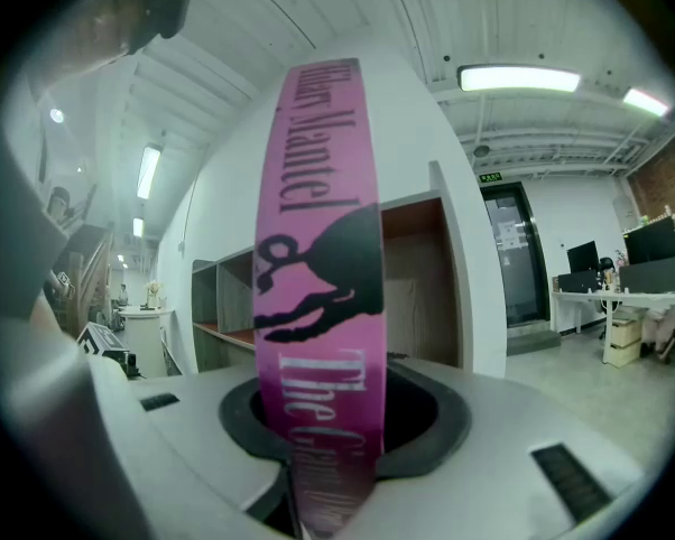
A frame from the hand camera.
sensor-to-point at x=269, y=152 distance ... 64 mm
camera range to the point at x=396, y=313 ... 320 mm
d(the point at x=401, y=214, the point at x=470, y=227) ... 159 mm
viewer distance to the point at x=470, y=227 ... 268 mm
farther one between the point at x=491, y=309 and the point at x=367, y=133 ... the point at x=491, y=309
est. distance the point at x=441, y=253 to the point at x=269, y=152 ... 317 mm
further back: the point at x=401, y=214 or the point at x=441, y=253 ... the point at x=441, y=253
